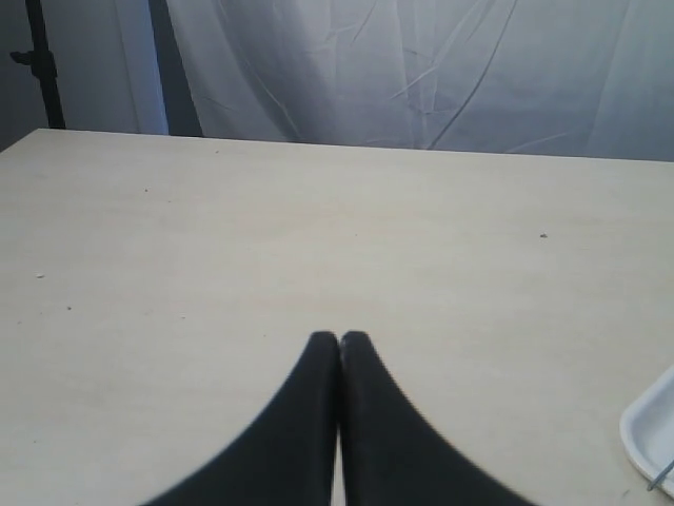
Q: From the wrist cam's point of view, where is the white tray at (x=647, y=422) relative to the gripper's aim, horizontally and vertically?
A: 189 millimeters to the right; 151 millimeters down.
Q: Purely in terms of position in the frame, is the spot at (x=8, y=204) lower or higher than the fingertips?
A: Higher.
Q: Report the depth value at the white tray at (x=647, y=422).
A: 320 millimeters.
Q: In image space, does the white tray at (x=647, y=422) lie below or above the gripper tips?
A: Below.
